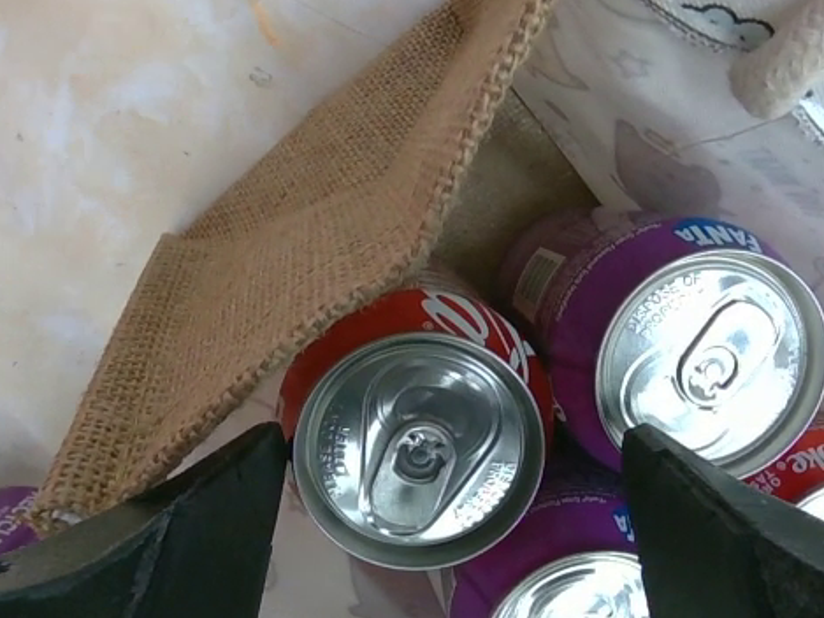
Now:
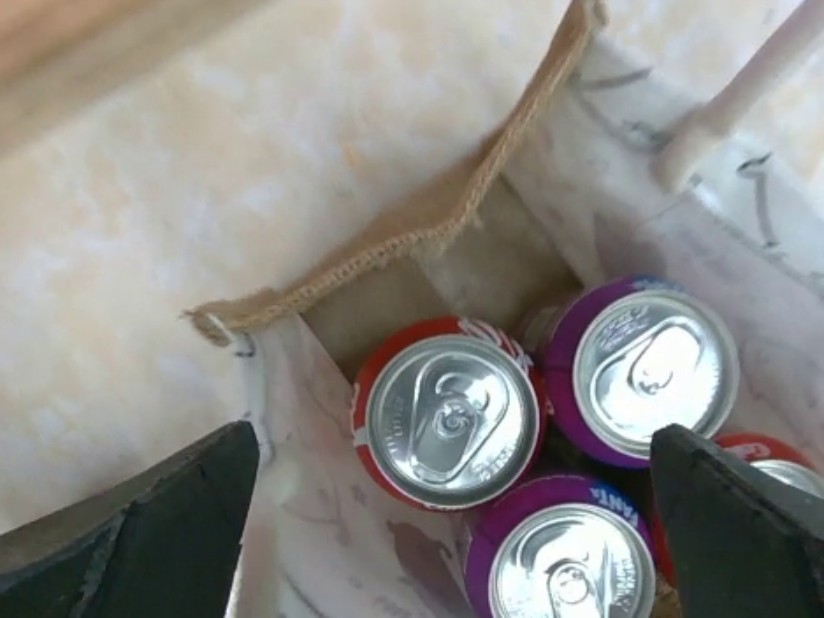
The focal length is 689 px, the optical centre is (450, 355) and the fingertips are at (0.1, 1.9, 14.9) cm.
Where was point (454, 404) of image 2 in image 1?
[421, 432]
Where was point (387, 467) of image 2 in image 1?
[331, 516]
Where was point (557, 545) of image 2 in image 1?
[569, 599]
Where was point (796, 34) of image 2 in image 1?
out of view
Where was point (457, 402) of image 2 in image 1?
[426, 429]
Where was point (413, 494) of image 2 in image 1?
[370, 551]
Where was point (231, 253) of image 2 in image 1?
[116, 172]
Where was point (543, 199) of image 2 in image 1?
[538, 90]
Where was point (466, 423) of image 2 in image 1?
[440, 457]
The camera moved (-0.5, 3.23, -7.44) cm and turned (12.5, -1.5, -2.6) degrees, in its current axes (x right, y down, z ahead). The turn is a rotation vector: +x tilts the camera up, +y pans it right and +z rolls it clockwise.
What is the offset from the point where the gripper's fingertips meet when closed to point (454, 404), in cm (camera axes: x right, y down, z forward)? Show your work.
Match in image 1: (421, 432)
Lens distortion: small
Corrected for the turn = (421, 432) rotated by (-12.5, 1.5, 2.6) degrees = (431, 589)
Disparity in y = 589 − 404 = 185 px
Pixels from centre = 589 − 355 = 234 px
Depth = (focal length × move down − pixels from centre × move ahead) ÷ disparity = (689 × 3.23 − 234 × (-7.44)) ÷ 185 = (2225.47 − (-1740.96)) ÷ 185 = 3966.43 ÷ 185 = 21.4 cm
Right of the camera = (x − centre x) × depth ÷ focal length = (454 − 450) × 21.4 ÷ 689 = 0.1 cm
Down from the camera = (y − centre y) × depth ÷ focal length = (404 − 355) × 21.4 ÷ 689 = 1.5 cm
From the fingertips = (right, down, depth) − fingertips = (0.1, 1.5, 21.4) − (0.1, 1.9, 14.9) = (0.0, -0.4, 6.5) cm
Between the fingers? no
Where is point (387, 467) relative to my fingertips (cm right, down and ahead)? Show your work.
Match in image 1: (331, 516)
Lens distortion: small
Corrected for the turn = (331, 516) rotated by (-12.5, 1.5, 2.6) degrees = (330, 679)
Disparity in y = 679 − 467 = 212 px
Pixels from centre = 679 − 355 = 324 px
Depth = (focal length × move down − pixels from centre × move ahead) ÷ disparity = (689 × 3.23 − 324 × (-7.44)) ÷ 212 = (2225.47 − (-2410.56)) ÷ 212 = 4636.03 ÷ 212 = 21.9 cm
Right of the camera = (x − centre x) × depth ÷ focal length = (387 − 450) × 21.9 ÷ 689 = -2.0 cm
Down from the camera = (y − centre y) × depth ÷ focal length = (467 − 355) × 21.9 ÷ 689 = 3.6 cm
From the fingertips = (right, down, depth) − fingertips = (-2.0, 3.6, 21.9) − (0.1, 1.9, 14.9) = (-2.1, 1.7, 7.0) cm
Between the fingers? no
